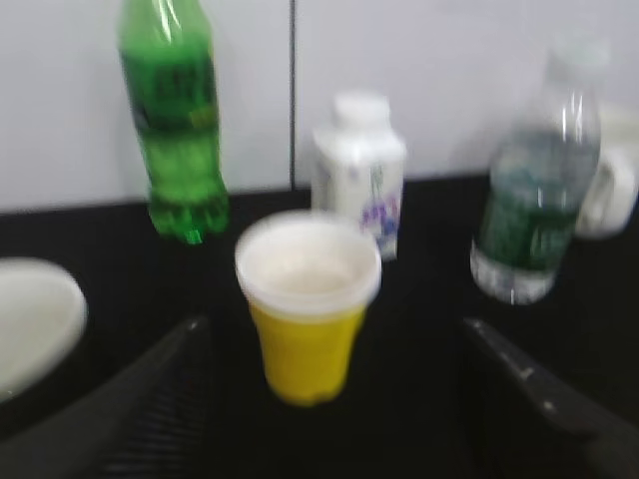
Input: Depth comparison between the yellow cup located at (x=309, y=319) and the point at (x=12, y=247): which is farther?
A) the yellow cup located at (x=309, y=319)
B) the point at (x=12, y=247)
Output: B
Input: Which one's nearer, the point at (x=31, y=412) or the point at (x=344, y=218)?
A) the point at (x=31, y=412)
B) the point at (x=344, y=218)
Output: A
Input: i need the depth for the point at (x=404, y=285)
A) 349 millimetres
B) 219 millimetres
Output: A
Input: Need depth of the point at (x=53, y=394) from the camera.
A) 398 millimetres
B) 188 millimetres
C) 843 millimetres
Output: B
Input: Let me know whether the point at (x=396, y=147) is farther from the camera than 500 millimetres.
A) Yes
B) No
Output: B
